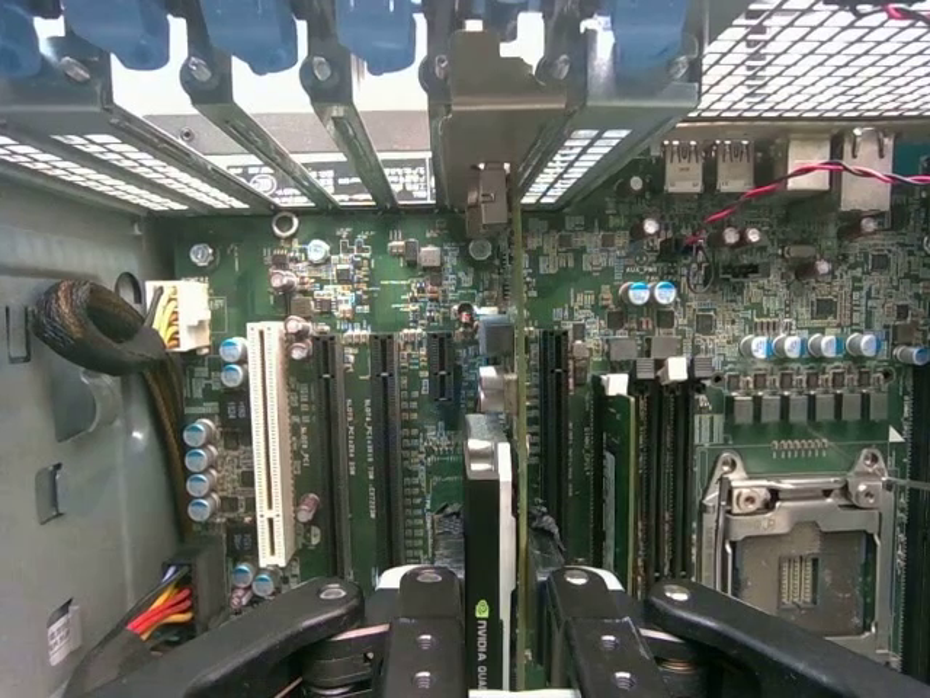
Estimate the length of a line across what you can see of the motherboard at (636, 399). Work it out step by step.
Actual size ≈ 27.5 cm
Edge pixels: (185, 363), (912, 422)
Apparent size = √((912 - 185)² + (422 - 363)²) = 729 px
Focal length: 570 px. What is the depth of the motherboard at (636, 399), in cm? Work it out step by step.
Distance from the camera = focal length × actual size / apparent size = 570 × 27.5 / 729 = 21.5 cm
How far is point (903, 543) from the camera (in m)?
0.222
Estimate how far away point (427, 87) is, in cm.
9.8
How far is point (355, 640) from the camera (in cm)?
8.8
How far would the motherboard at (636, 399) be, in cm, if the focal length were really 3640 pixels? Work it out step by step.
Distance from the camera = focal length × actual size / apparent size = 3640 × 27.5 / 729 = 137.3 cm
